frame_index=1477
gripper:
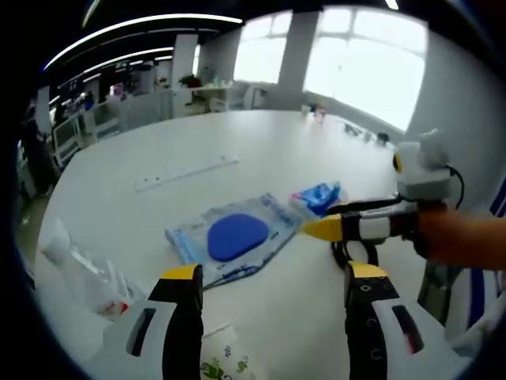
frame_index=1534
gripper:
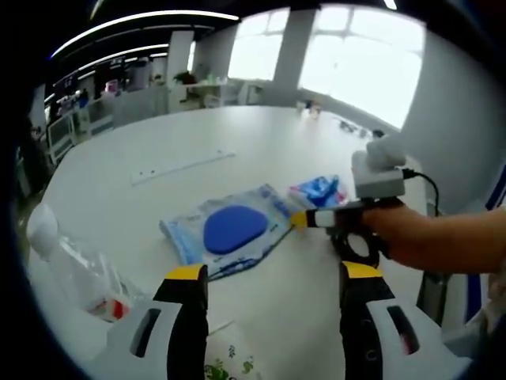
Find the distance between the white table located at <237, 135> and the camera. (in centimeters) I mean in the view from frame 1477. 64.1 cm
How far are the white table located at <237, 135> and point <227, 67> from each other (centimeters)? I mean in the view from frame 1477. 448.6 cm
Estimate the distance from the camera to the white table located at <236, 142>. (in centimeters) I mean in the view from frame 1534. 52.8 cm
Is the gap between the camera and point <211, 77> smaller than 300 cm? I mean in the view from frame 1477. No
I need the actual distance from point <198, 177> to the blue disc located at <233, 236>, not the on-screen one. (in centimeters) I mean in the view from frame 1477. 20.5 cm
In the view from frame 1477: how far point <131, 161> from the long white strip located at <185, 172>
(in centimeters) 23.3 cm
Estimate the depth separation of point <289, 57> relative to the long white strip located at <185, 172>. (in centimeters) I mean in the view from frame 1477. 185.1 cm
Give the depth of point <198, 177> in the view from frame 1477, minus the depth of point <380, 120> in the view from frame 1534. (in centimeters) -129.4 cm
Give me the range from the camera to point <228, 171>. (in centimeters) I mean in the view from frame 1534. 39.2 cm
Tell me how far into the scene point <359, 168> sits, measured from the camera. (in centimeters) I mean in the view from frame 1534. 17.9 cm
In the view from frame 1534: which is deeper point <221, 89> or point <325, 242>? Point <221, 89>
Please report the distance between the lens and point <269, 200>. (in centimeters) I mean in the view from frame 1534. 31.6 cm
